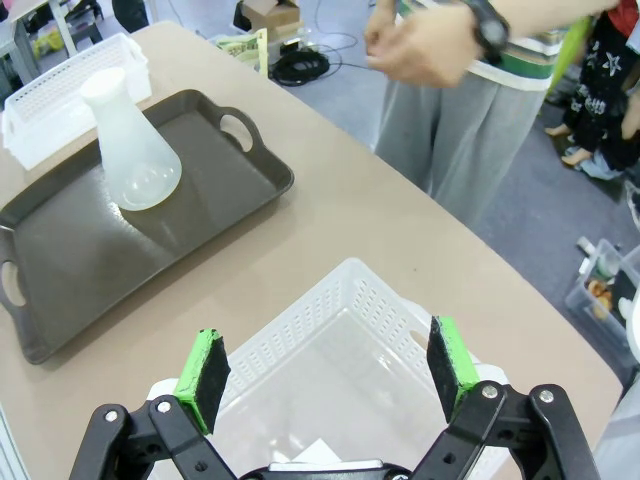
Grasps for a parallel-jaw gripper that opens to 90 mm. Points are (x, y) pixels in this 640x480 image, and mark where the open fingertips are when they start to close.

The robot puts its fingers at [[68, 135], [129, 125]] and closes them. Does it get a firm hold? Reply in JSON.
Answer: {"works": false, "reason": "misses"}

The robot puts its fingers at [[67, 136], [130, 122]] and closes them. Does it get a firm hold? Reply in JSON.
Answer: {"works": false, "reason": "misses"}

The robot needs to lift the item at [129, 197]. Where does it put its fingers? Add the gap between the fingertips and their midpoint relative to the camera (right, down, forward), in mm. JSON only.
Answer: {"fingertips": [[83, 123], [142, 91]], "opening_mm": 73, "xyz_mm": [-218, -148, 317]}

